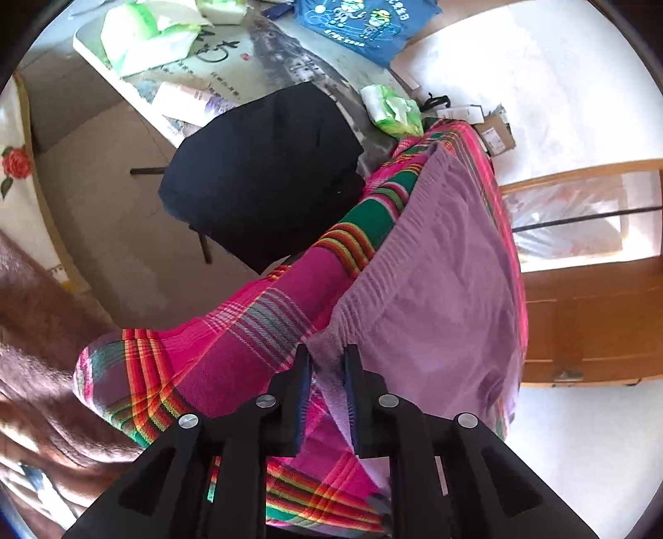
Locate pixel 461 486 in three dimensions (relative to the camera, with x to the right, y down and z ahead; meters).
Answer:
(0.034, 0.053, 0.045)

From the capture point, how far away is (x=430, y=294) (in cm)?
18.5

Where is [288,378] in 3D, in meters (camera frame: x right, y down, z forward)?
(-0.016, 0.035, 0.091)

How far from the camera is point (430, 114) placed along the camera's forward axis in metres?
1.037

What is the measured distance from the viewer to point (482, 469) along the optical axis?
0.140 ft

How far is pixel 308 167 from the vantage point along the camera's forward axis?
0.861 feet

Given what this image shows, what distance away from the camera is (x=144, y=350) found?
13.4 centimetres

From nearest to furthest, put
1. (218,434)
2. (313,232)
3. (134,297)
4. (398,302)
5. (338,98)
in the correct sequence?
(218,434) → (398,302) → (313,232) → (338,98) → (134,297)

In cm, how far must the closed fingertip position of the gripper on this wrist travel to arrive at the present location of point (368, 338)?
2.4

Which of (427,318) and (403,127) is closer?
(427,318)

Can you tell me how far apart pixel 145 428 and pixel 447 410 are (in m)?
0.240

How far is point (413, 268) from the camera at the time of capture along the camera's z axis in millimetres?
176

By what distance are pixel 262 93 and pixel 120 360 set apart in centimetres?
33.0

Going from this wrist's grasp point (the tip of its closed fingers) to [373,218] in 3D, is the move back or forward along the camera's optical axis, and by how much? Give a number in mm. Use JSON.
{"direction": "forward", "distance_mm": 48}

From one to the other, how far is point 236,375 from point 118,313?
72.8cm

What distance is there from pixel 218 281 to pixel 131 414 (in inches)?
28.54

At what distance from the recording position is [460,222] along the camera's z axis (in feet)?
0.771

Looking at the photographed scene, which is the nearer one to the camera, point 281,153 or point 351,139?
point 281,153

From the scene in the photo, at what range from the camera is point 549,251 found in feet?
4.601

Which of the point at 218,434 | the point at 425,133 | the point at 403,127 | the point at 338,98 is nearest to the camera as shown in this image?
the point at 218,434

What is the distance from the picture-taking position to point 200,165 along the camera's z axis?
19.9 cm

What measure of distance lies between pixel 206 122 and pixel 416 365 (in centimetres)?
28.2

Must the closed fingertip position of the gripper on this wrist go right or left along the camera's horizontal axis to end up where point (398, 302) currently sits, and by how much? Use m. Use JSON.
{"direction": "right", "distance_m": 0.044}

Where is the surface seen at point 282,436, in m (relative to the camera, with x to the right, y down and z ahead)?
(-0.014, 0.045, 0.066)

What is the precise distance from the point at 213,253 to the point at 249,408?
77.4 cm

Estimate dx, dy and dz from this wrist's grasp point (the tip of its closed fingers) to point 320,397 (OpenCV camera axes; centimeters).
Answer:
(-0.6, 2.9, 0.4)

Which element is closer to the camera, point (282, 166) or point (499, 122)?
point (282, 166)
